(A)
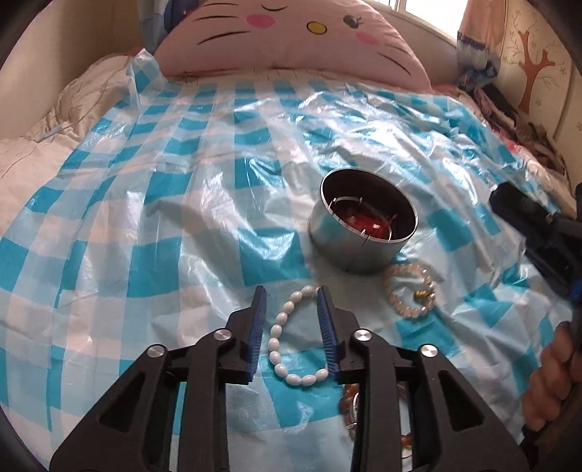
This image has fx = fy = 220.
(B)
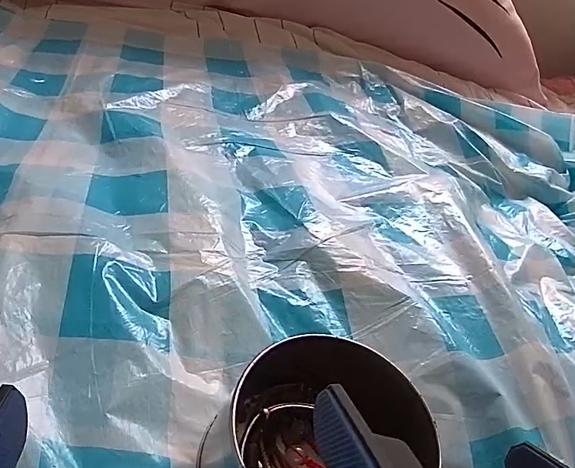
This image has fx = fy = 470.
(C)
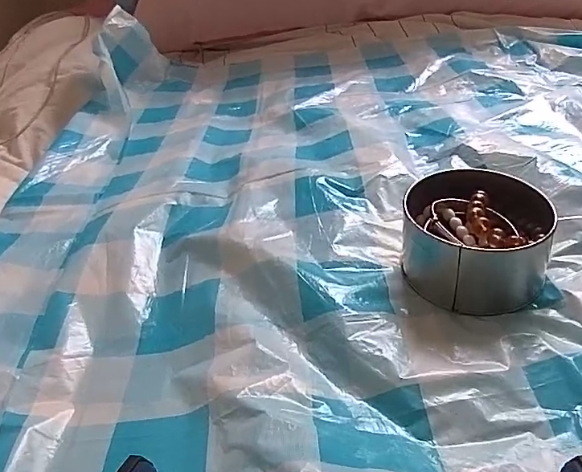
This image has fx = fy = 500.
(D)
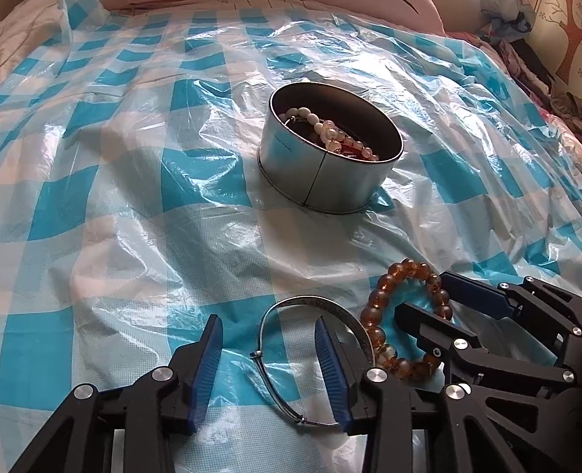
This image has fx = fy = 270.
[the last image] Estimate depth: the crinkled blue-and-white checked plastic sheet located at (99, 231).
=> 12.9 cm.
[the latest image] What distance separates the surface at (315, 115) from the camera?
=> It's about 18.6 cm away.
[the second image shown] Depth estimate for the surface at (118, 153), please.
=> Close to 36.0 cm.
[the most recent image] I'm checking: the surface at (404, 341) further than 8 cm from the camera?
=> yes
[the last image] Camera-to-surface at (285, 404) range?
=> Roughly 10.1 cm from the viewpoint.
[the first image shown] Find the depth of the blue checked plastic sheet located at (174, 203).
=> 20.7 cm.
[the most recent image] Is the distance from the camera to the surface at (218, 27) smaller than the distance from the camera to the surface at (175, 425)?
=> no
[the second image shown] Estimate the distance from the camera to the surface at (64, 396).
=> 17.9 cm from the camera.
